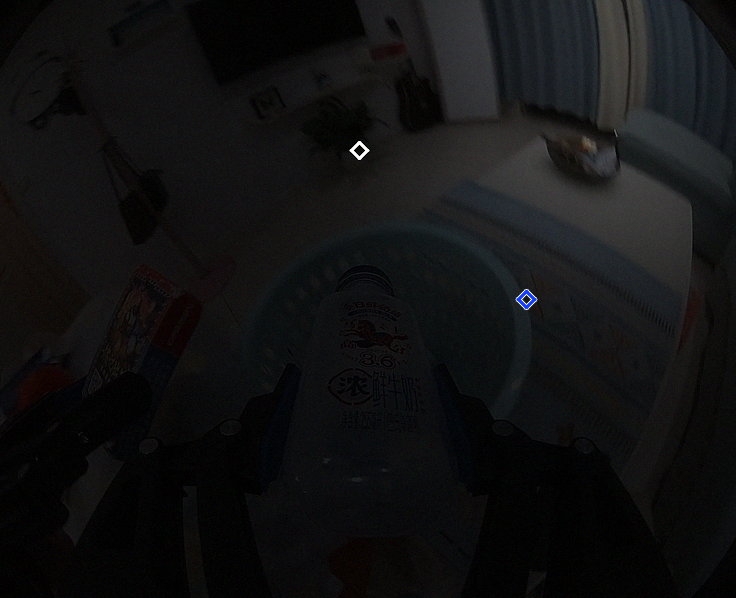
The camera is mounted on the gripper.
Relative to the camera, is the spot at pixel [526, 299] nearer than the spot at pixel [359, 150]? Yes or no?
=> yes
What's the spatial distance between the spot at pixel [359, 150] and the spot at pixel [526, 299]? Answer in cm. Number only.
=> 155.3
